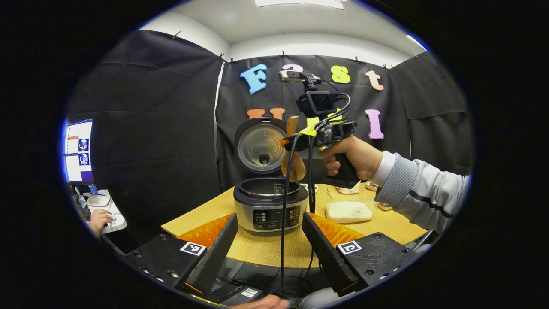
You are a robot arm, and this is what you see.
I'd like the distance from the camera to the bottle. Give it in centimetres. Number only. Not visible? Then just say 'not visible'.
not visible
Are the camera and the rice cooker less than 75 cm apart? Not visible? Then just say 'not visible'.
yes
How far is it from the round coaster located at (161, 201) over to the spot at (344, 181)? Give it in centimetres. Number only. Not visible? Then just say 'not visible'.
not visible
